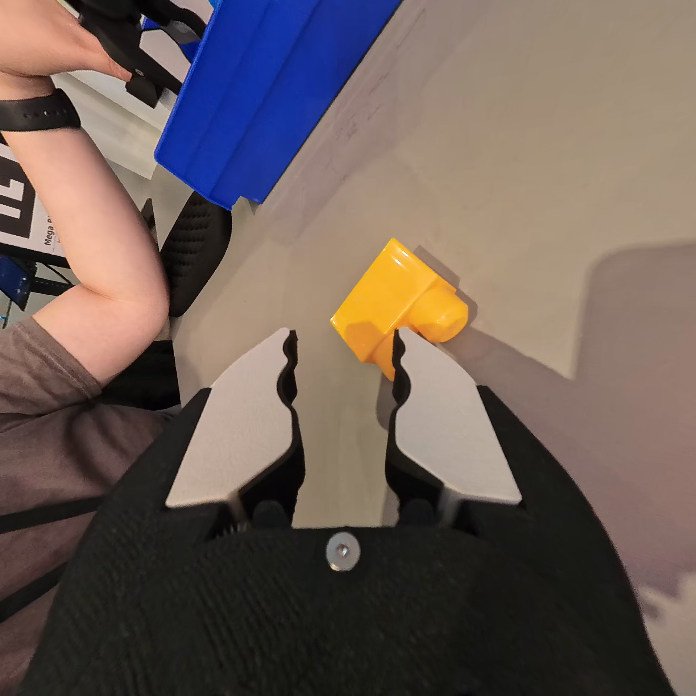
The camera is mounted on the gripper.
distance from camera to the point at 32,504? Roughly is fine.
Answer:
Approx. 29 cm.
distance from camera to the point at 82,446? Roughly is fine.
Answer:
Approx. 34 cm.
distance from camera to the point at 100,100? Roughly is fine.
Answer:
Approx. 184 cm.
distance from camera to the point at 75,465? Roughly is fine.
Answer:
Approx. 32 cm.
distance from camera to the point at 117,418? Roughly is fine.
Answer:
Approx. 38 cm.
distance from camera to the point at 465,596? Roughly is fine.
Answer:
Approx. 5 cm.
